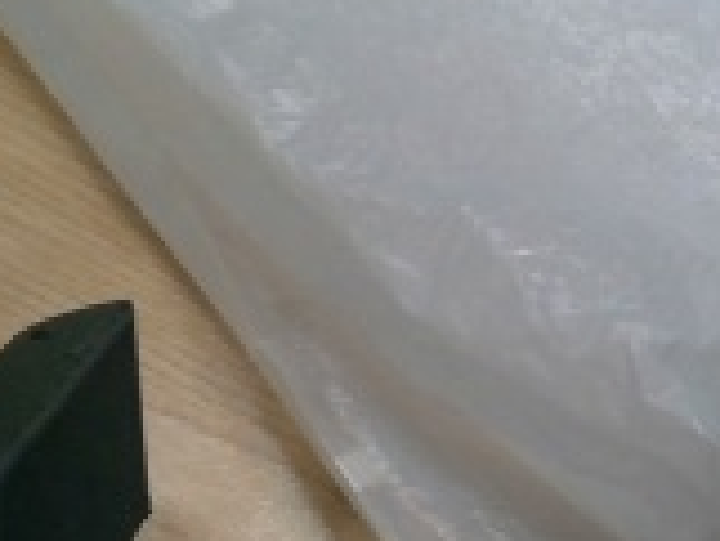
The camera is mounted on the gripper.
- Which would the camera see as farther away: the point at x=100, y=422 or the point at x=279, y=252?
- The point at x=279, y=252
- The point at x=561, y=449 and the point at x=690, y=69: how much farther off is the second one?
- Approx. 4.3 centimetres
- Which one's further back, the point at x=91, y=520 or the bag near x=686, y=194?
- The bag near x=686, y=194
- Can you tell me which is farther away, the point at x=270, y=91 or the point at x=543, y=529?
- The point at x=270, y=91
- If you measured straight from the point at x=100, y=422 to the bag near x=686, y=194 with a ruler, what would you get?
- Approx. 10.0 centimetres
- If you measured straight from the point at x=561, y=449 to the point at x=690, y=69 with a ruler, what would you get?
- Approx. 7.8 centimetres
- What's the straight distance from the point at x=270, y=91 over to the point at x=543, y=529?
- Approx. 7.8 centimetres
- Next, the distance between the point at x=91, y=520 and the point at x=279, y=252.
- Approx. 6.2 centimetres
